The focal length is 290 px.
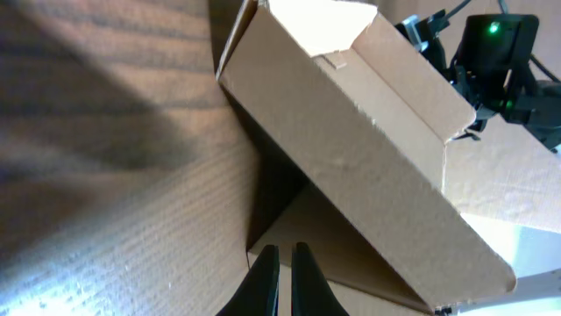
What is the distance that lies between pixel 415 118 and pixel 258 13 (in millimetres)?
204

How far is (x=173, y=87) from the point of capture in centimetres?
10.7

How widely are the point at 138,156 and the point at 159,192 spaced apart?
17 millimetres

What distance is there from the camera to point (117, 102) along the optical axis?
89 mm

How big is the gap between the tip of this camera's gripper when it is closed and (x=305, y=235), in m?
0.082

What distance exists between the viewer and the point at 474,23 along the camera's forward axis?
1.033ft

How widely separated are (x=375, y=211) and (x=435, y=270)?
0.033 meters

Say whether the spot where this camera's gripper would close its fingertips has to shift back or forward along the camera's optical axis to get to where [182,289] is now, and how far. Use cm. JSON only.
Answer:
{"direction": "forward", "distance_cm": 3.0}

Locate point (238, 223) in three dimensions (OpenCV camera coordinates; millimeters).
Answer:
(-24, 36, 158)

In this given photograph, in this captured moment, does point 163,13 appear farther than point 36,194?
Yes

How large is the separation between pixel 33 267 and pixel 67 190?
2.1 centimetres

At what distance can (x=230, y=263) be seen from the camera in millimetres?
156

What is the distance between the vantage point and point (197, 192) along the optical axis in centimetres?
12.7

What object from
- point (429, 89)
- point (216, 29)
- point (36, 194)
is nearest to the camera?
point (36, 194)

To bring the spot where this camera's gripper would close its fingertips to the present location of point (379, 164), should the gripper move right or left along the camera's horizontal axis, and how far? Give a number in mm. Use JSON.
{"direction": "right", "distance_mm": 37}

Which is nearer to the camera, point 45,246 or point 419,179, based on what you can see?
point 45,246

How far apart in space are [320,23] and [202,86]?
97 millimetres

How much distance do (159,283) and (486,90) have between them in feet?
1.292

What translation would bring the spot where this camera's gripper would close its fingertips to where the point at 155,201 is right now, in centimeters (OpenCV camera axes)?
(-4.7, -1.8, 1.2)

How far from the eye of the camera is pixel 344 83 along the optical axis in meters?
0.217

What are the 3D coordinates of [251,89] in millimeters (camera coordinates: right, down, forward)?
(-14, -29, 122)

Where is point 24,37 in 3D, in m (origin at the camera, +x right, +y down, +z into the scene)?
(-0.061, -0.029, 0.067)

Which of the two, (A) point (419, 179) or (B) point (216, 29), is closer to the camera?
(A) point (419, 179)

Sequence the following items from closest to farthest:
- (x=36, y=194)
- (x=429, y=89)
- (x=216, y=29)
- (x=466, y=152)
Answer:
(x=36, y=194), (x=216, y=29), (x=429, y=89), (x=466, y=152)

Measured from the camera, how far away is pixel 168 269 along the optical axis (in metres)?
0.117

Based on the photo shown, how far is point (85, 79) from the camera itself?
8.0 centimetres

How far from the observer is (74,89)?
78 mm
